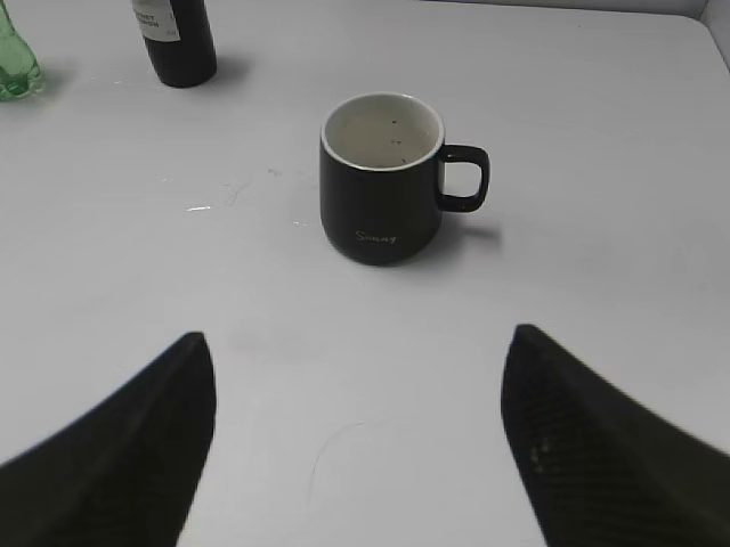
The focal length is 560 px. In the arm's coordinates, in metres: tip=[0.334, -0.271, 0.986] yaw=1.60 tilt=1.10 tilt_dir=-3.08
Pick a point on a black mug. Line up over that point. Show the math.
Black mug: at (383, 153)
Spot straight below the gripper: below the picture
Gap right in the picture ≈ 0.013 m
Gap up in the picture ≈ 0.262 m
Picture right, in the arm's axes = (cos(yaw), sin(yaw)) = (cos(1.60), sin(1.60)) = (-0.029, 1.000)
Picture up, in the arm's axes = (-sin(yaw), cos(yaw)) = (-1.000, -0.029)
Move = gap right * picture right + gap up * picture up = 0.013 * (-0.029, 1.000) + 0.262 * (-1.000, -0.029) = (-0.262, 0.005) m
New position = tip + move = (0.334, -0.271) + (-0.262, 0.005) = (0.072, -0.266) m
Distance to move = sqrt((-0.262)^2 + 0.005^2) = 0.262 m
Lined up to begin with (within 0.02 m)? 0.262 >= 0.02, so no
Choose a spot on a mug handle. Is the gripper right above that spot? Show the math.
Mug handle: at (452, 153)
Spot straight below the gripper: below the picture
Gap right in the picture ≈ 0.055 m
Gap up in the picture ≈ 0.213 m
Picture right, in the arm's axes = (cos(yaw), sin(yaw)) = (cos(1.60), sin(1.60)) = (-0.029, 1.000)
Picture up, in the arm's axes = (-sin(yaw), cos(yaw)) = (-1.000, -0.029)
Move = gap right * picture right + gap up * picture up = 0.055 * (-0.029, 1.000) + 0.213 * (-1.000, -0.029) = (-0.215, 0.049) m
New position = tip + move = (0.334, -0.271) + (-0.215, 0.049) = (0.119, -0.222) m
Distance to move = sqrt((-0.215)^2 + 0.049^2) = 0.221 m
Lined up (within 0.02 m)? 0.221 >= 0.02, so no
